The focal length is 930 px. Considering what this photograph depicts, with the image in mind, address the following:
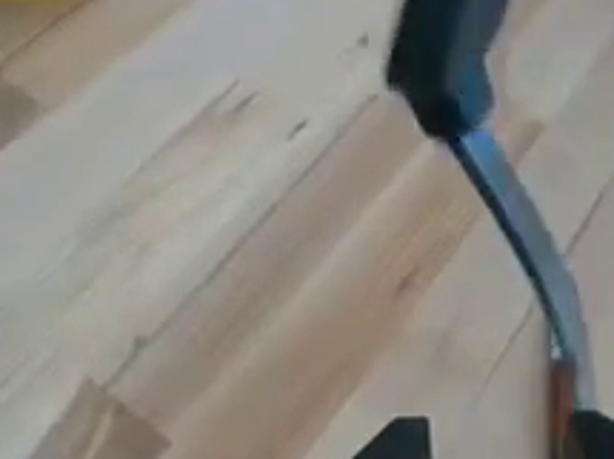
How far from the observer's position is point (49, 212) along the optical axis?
1.287 feet

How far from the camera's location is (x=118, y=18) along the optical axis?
45.4 centimetres

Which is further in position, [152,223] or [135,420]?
[152,223]

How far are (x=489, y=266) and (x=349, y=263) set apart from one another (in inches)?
2.73

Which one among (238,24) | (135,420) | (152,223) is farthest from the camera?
(238,24)

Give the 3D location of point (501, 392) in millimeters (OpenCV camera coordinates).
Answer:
(86, 72, 398)

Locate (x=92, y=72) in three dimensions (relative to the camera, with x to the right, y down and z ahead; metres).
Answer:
(-0.094, -0.069, 0.434)

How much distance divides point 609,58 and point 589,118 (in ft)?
0.180

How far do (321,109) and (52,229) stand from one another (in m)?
0.141

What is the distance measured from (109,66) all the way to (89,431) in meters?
0.173

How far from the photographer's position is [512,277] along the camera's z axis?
431 mm

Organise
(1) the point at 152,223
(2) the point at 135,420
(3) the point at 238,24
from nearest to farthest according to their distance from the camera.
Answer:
(2) the point at 135,420 < (1) the point at 152,223 < (3) the point at 238,24

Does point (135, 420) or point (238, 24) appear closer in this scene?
point (135, 420)

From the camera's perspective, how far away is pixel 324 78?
468 millimetres

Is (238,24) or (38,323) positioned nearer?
(38,323)

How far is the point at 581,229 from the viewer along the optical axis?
458mm

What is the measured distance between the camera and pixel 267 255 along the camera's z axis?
0.406m

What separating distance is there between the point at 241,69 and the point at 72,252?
0.128 metres

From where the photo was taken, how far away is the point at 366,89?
47.0cm

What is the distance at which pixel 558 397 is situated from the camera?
0.400 meters

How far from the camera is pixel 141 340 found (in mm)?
371

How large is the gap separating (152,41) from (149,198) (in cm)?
8.8

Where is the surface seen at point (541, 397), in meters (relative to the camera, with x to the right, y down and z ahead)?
(0.105, 0.075, 0.401)
